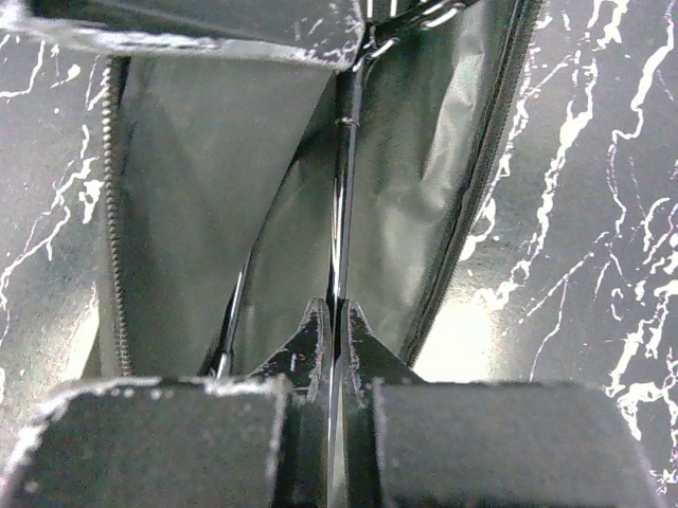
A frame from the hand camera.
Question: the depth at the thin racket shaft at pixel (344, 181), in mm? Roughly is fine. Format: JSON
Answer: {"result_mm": 145}

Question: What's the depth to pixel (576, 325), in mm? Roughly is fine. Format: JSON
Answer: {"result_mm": 291}

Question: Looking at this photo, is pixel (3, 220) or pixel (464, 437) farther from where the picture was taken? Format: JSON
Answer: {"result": "pixel (3, 220)"}

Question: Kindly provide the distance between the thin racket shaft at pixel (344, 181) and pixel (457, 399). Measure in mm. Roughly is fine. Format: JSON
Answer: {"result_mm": 119}

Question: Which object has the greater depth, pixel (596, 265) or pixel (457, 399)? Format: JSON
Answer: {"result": "pixel (596, 265)"}

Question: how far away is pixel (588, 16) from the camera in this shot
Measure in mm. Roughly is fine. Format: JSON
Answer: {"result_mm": 276}

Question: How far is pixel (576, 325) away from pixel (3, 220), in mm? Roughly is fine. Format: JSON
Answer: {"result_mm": 383}

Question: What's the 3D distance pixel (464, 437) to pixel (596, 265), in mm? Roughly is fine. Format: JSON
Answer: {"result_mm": 308}

